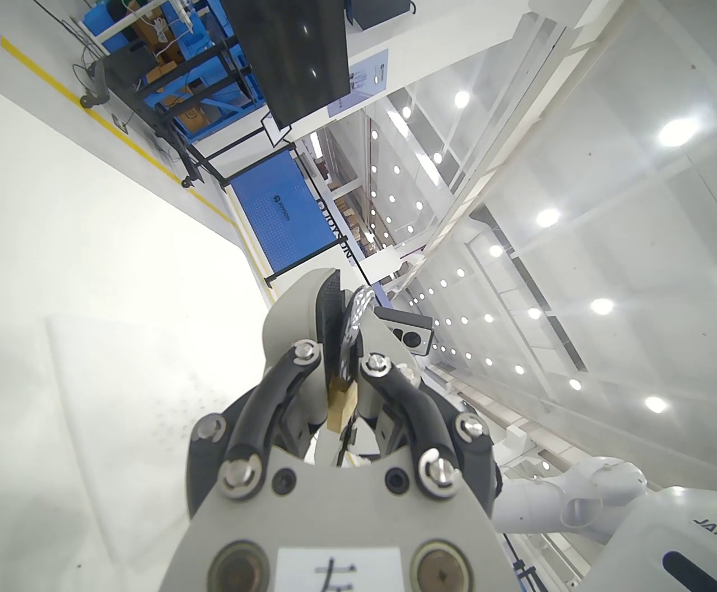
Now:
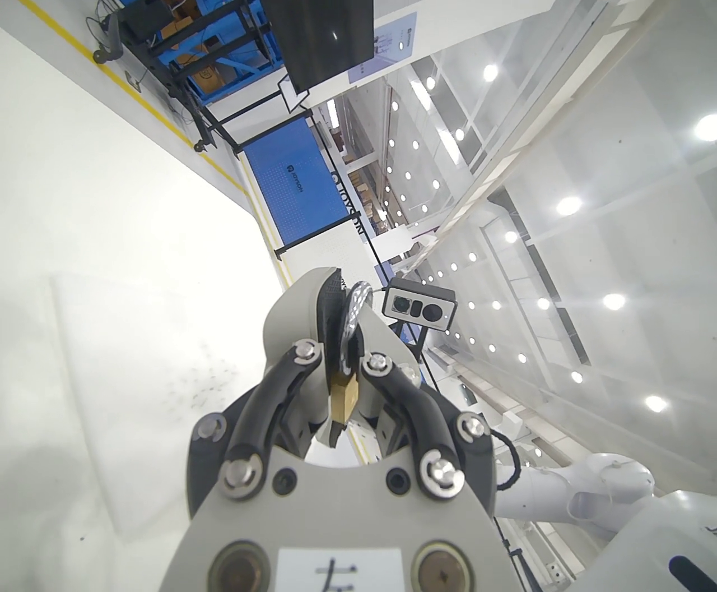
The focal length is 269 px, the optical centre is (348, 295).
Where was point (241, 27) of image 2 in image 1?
[223, 70]
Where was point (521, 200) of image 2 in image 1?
[502, 216]
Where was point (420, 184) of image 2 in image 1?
[404, 206]
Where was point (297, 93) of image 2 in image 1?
[279, 128]
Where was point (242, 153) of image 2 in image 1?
[229, 187]
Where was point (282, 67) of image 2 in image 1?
[264, 105]
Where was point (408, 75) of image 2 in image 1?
[385, 106]
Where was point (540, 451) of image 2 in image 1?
[547, 464]
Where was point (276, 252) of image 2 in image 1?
[267, 280]
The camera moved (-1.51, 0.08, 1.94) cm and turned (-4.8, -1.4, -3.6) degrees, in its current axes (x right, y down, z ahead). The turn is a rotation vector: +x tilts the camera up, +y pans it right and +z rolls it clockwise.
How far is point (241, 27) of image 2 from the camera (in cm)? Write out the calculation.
In image 1: (223, 70)
Lens distortion: too large to triangulate
Estimated depth ≈ 191.8 cm
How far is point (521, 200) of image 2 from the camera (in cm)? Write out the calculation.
In image 1: (502, 216)
Lens distortion: small
Without the rotation = (502, 216) rotated by (4.8, 1.4, 3.6) degrees = (521, 200)
Parallax in x = 521 - 521 = 0 px, too small to triangulate
Estimated depth ≈ 474.2 cm
